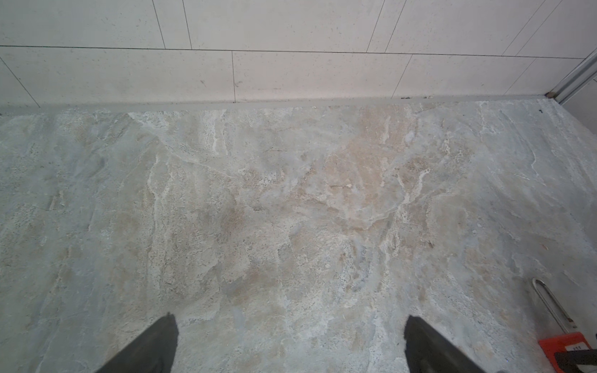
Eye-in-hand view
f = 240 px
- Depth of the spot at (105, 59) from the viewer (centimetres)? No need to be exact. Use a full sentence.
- Measured from the camera, the spot at (105, 59) is 35 centimetres away.
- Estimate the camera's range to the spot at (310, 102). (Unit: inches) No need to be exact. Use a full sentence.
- The range from the camera to the spot at (310, 102) is 18 inches.
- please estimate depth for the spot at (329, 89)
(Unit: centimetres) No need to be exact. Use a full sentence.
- In camera coordinates, the spot at (329, 89) has a depth of 48 centimetres.
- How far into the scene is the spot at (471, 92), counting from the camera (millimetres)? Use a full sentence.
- From the viewpoint of this photo, the spot at (471, 92) is 582 millimetres away.
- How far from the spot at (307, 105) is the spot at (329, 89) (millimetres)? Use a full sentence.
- The real-world distance between the spot at (329, 89) and the spot at (307, 105) is approximately 70 millimetres.
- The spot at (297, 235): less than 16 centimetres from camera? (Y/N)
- N
